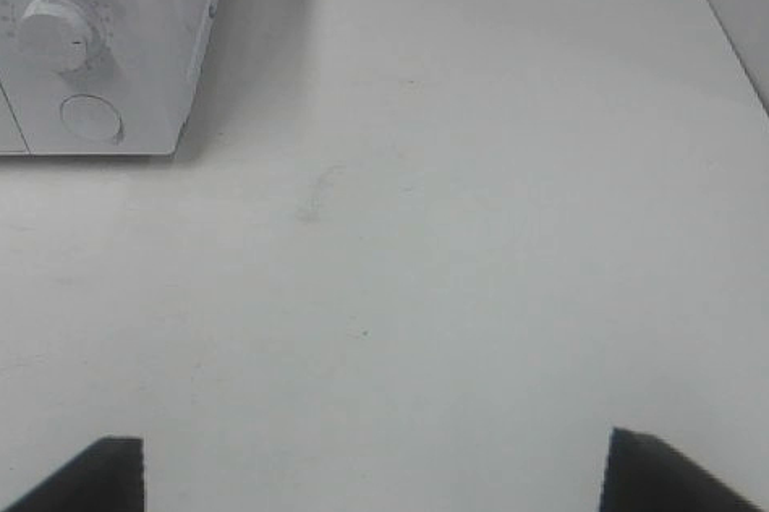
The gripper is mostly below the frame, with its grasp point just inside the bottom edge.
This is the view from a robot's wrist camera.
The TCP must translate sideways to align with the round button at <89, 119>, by 164 millimeters left.
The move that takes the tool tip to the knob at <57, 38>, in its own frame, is 161 millimeters left, 39 millimeters up and 355 millimeters forward.
